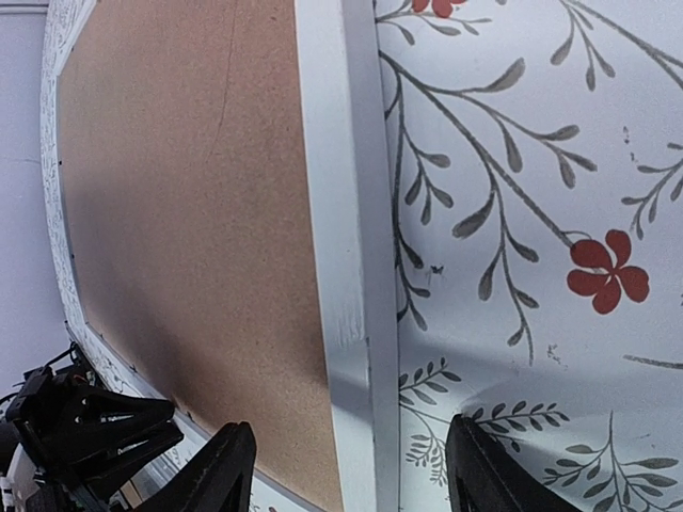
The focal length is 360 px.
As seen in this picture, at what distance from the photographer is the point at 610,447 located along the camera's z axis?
6.6cm

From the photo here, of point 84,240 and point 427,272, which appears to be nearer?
point 427,272

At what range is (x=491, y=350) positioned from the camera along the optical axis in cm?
8.4

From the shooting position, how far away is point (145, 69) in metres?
0.15

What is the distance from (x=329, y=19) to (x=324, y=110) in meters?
0.02

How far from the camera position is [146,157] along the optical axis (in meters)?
0.17

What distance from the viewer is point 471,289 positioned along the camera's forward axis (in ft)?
0.28

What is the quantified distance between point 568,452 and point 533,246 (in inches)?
2.25

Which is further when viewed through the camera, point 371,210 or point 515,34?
point 371,210

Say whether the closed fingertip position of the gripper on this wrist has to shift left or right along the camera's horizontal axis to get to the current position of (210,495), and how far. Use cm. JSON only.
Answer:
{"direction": "left", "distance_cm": 3.1}

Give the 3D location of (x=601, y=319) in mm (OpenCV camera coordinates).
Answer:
(57, 14, 66)

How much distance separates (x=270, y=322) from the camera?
12.5 centimetres

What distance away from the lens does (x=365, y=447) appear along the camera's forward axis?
10.2 cm

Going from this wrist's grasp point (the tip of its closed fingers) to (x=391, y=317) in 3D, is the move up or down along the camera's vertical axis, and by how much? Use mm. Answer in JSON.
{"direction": "up", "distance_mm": 35}

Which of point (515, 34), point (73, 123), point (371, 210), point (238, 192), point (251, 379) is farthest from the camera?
point (73, 123)

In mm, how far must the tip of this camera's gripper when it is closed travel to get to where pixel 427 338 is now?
36

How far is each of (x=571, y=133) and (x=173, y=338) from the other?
0.20 m

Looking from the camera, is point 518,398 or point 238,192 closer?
point 518,398

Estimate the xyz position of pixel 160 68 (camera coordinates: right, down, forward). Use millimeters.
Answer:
(-89, -90, 145)

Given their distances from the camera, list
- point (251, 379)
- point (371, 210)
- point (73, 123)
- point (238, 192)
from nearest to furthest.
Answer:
1. point (371, 210)
2. point (238, 192)
3. point (251, 379)
4. point (73, 123)

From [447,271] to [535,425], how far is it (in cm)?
4.8

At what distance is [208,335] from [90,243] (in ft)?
0.71

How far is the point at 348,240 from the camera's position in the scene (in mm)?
89

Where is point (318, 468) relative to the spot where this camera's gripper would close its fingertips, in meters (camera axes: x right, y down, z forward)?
(-0.012, 0.035, 0.037)

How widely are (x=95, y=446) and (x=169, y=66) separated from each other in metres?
0.22

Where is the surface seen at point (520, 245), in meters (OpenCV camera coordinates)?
(0.039, -0.002, 0.075)

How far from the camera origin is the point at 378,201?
89 mm
